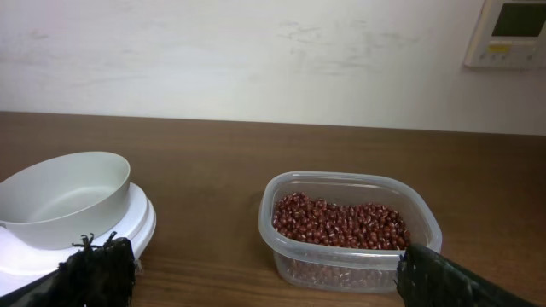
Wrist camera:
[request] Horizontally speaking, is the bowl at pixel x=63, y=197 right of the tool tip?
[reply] No
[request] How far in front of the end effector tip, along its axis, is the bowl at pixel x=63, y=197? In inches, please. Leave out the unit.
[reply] 7.7
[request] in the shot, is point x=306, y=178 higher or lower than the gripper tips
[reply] Higher
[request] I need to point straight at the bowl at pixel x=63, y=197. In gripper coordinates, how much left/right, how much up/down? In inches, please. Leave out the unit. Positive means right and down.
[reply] -9.5, 4.2
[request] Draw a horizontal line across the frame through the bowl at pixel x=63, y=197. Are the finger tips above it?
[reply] No
